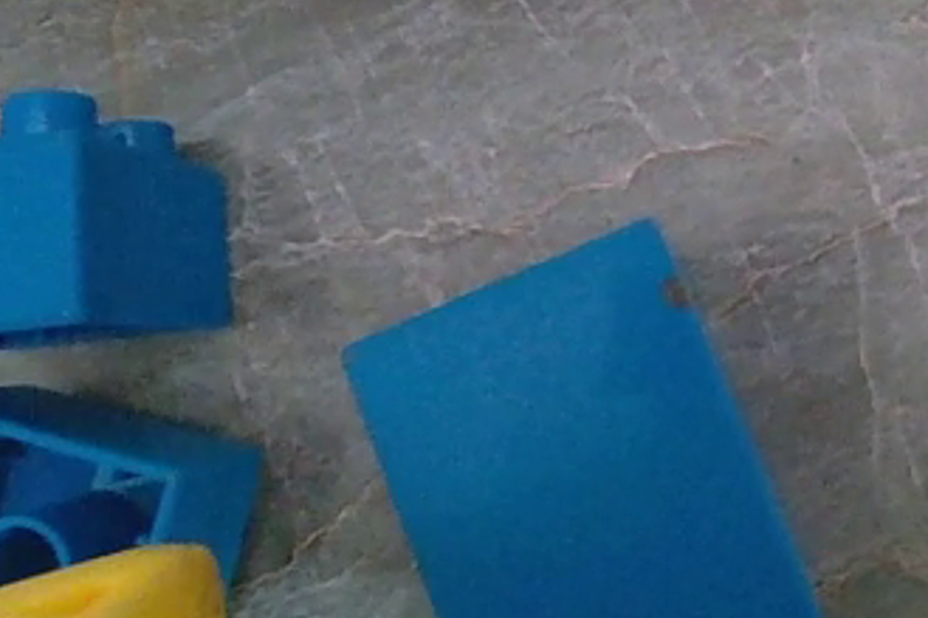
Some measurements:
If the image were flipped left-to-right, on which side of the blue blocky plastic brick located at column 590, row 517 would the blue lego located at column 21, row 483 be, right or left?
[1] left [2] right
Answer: 2
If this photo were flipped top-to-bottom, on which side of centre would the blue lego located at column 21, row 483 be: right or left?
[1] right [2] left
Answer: 2
